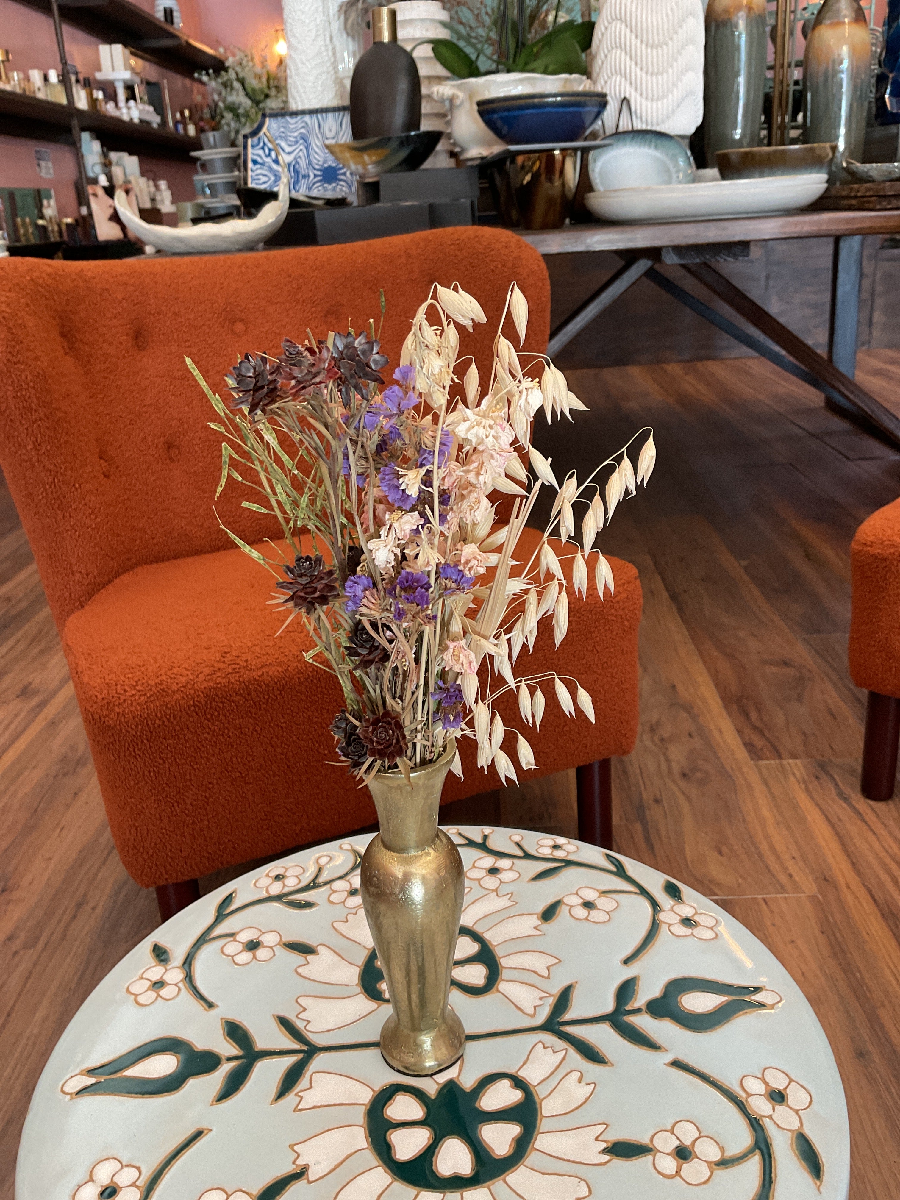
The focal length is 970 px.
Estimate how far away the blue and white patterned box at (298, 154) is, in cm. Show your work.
Edge pixels: (242, 138), (352, 138)
Actual size ≈ 26.5 cm
Size in pixels = 352 − 242 = 110 px
Depth = focal length × actual size ÷ size in pixels = 970 × 26.5 ÷ 110 = 233.7 cm
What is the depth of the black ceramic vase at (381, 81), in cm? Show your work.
Edge pixels: (386, 6), (386, 136)
Actual size ≈ 27.2 cm
Size in pixels = 136 − 6 = 130 px
Depth = focal length × actual size ÷ size in pixels = 970 × 27.2 ÷ 130 = 203.0 cm
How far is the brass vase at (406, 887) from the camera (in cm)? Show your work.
Edge pixels: (400, 772), (422, 1074)
Actual size ≈ 17.4 cm
Size in pixels = √((422 − 400)² + (1074 − 772)²) = 303 px
Depth = focal length × actual size ÷ size in pixels = 970 × 17.4 ÷ 303 = 55.7 cm
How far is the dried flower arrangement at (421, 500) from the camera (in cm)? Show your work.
Edge pixels: (514, 280), (514, 781)
Actual size ≈ 23.4 cm
Size in pixels = 781 − 280 = 501 px
Depth = focal length × actual size ÷ size in pixels = 970 × 23.4 ÷ 501 = 45.3 cm
